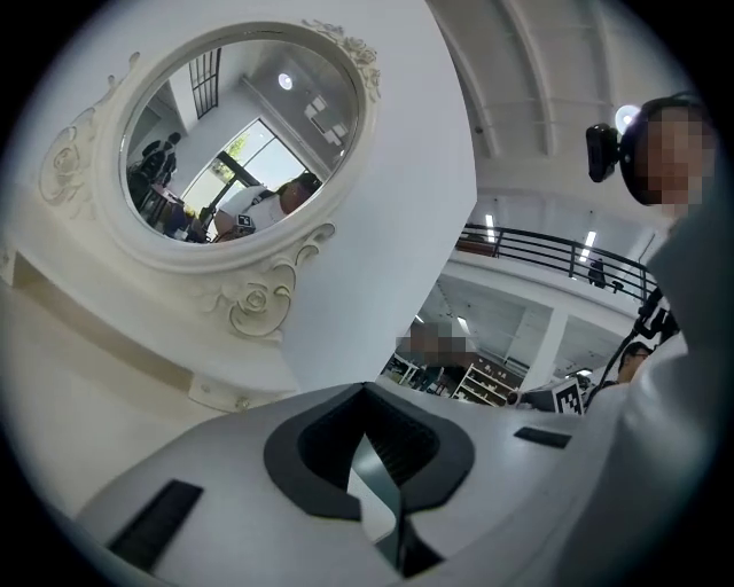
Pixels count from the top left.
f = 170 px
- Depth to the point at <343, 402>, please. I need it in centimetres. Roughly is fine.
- 8 centimetres
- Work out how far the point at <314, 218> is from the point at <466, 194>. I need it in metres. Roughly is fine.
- 0.89 metres
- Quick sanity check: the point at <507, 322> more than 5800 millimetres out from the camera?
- no
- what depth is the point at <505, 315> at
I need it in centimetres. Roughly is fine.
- 303 centimetres
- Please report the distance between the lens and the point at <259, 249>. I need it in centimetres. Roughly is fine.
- 29 centimetres
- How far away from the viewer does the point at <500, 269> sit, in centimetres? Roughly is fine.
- 227 centimetres
